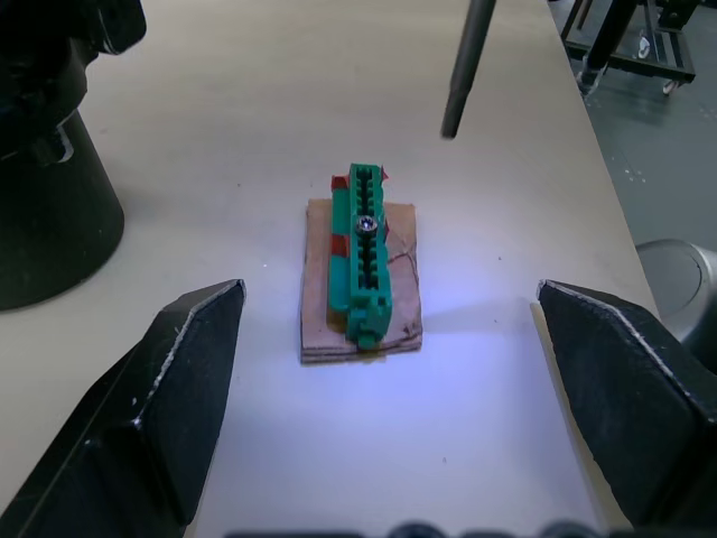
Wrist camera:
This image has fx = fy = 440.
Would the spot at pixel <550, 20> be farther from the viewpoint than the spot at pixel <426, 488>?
Yep.
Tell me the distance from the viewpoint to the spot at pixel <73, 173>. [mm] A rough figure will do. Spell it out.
Ninety-five millimetres.
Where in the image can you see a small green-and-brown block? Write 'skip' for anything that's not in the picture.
<361, 266>
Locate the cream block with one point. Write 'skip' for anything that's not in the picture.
skip
